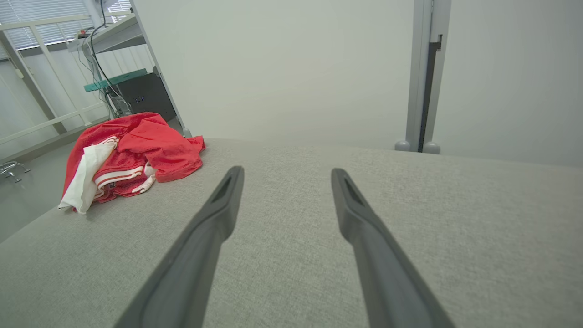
Say which is more distant from the camera: the spot at (445, 250) or the spot at (373, 92).
(A) the spot at (445, 250)
(B) the spot at (373, 92)

(B)

Tell me which of the spot at (343, 190) and the spot at (210, 52) is more distant from the lens.
(A) the spot at (343, 190)
(B) the spot at (210, 52)

(B)

Next: depth of the spot at (135, 154) minus depth of the spot at (435, 241).
(A) 39.3 centimeters
(B) 20.6 centimeters
(C) 143.8 centimeters
(D) 75.2 centimeters

(B)

